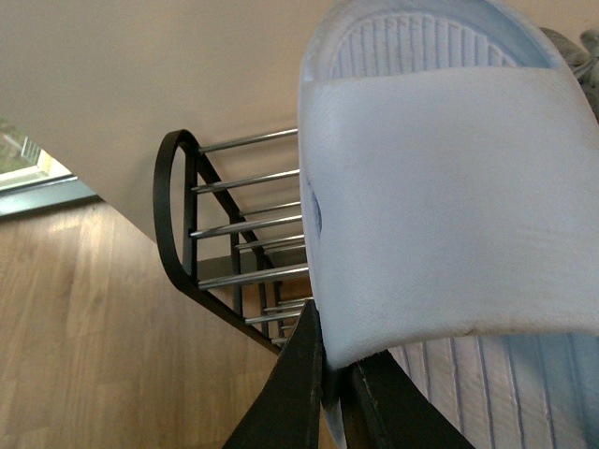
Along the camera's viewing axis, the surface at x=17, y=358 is 911 mm out.
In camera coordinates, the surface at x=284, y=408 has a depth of 62 mm.
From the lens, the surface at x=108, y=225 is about 1097 mm away.
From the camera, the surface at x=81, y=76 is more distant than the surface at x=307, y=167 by 257 mm.
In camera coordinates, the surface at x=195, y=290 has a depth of 359 mm.
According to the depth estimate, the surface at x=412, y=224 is 75 mm from the camera.
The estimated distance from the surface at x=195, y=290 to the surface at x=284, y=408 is 314 mm.
